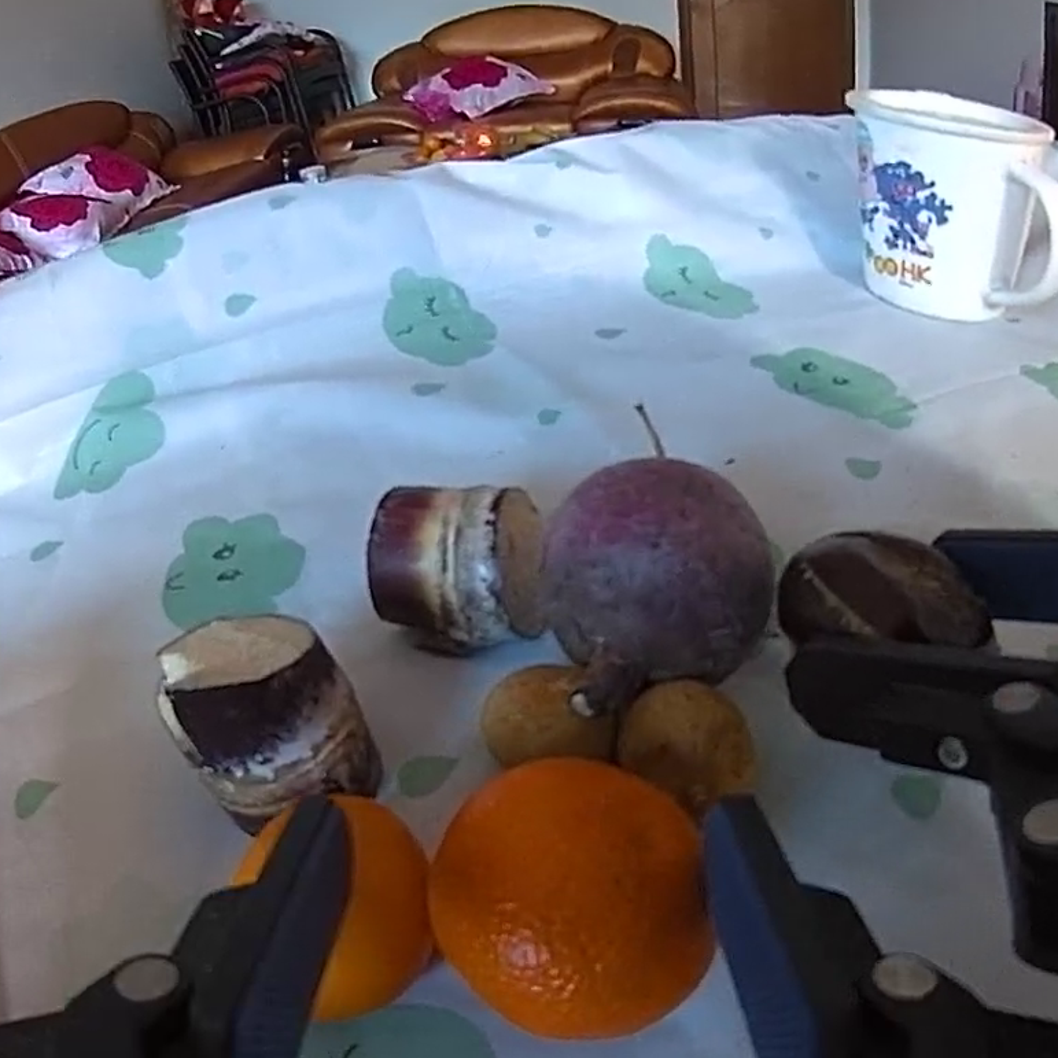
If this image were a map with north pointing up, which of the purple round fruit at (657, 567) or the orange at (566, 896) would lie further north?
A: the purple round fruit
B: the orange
A
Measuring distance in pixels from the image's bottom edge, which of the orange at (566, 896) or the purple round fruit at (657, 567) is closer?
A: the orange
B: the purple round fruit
A
